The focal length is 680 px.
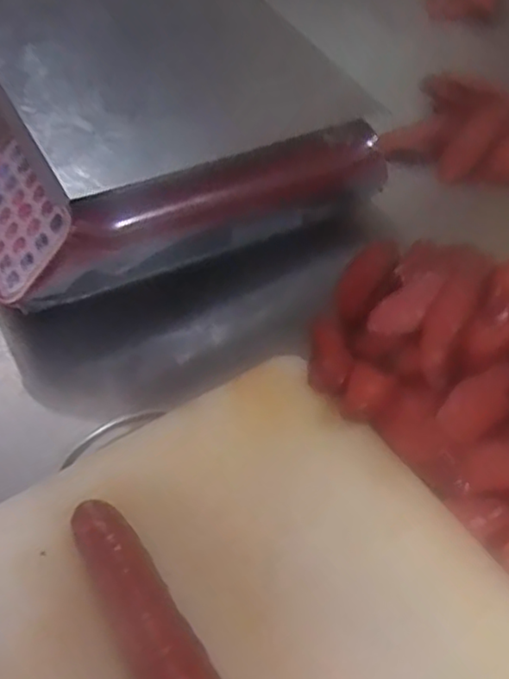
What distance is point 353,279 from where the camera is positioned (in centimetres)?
56.5

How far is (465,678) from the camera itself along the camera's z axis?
13.64 inches

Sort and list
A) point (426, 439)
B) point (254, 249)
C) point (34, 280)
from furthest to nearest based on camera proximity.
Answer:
point (254, 249) → point (34, 280) → point (426, 439)

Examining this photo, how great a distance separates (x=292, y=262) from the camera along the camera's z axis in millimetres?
592

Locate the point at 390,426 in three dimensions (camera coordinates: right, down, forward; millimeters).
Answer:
(89, 57, 438)

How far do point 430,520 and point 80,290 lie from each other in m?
0.31

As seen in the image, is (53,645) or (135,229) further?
(135,229)

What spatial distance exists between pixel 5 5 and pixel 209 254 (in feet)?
1.10

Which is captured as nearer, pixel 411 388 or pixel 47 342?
pixel 411 388

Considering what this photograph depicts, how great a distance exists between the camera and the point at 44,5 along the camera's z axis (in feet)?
2.37

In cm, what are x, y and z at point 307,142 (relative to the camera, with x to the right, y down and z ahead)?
(4.4, -15.4, 56.4)

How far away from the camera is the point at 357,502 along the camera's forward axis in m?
0.42

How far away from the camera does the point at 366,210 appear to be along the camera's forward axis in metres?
0.60

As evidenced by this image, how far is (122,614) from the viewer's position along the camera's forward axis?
1.181ft

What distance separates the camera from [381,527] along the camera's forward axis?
407 millimetres

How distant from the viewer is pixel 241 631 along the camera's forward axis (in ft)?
1.24

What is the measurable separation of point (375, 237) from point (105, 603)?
0.38 m

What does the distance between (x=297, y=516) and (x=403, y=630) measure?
0.09 m

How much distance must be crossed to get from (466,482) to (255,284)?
0.25m

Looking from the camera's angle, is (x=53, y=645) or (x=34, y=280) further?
(x=34, y=280)

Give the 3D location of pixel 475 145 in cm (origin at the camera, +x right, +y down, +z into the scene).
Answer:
(20.8, -18.0, 65.1)

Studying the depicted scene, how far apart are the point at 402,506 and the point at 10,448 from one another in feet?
0.96

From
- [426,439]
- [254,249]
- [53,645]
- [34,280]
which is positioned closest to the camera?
[53,645]
